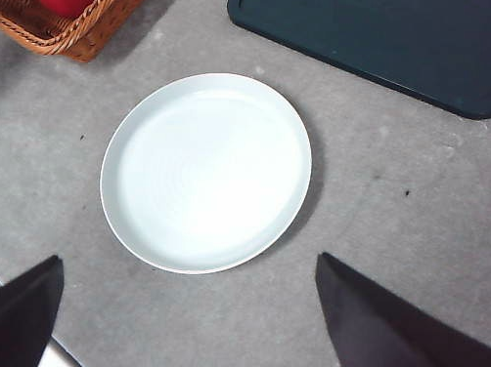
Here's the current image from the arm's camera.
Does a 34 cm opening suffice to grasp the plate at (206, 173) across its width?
Yep.
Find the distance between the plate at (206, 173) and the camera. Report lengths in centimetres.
Roughly 38.6 cm.
